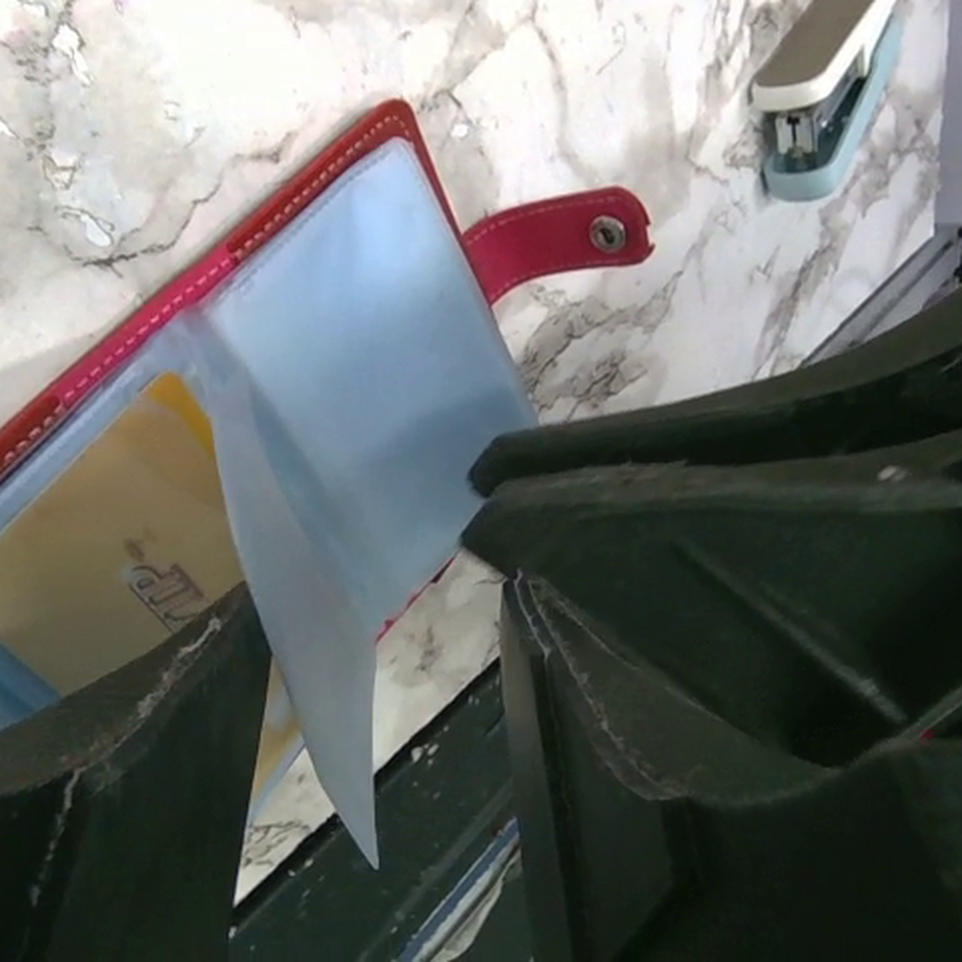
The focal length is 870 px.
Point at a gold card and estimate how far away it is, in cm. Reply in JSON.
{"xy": [107, 566], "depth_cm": 15.3}
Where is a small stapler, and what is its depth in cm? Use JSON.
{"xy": [820, 81], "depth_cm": 32.1}
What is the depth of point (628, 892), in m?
0.066
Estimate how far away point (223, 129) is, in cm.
16.6
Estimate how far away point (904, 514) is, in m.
0.143
